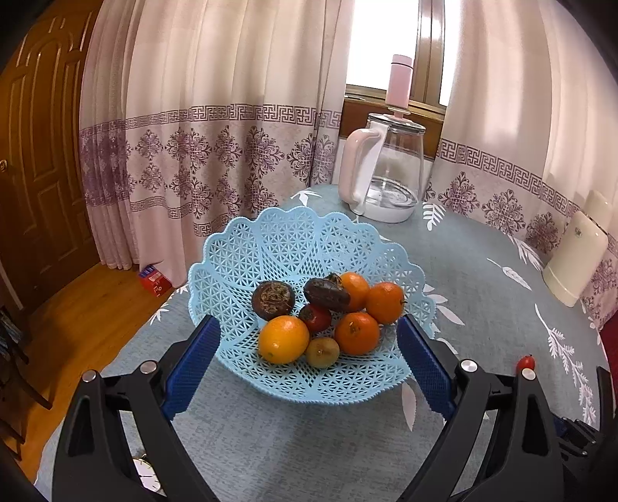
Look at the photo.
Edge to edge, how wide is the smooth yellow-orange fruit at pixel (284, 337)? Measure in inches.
Probably around 1.5 in.

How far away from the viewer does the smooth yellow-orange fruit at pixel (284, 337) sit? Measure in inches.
I'd say 6.6 in.

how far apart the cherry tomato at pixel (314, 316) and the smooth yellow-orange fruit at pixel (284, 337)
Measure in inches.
It's about 1.5 in.

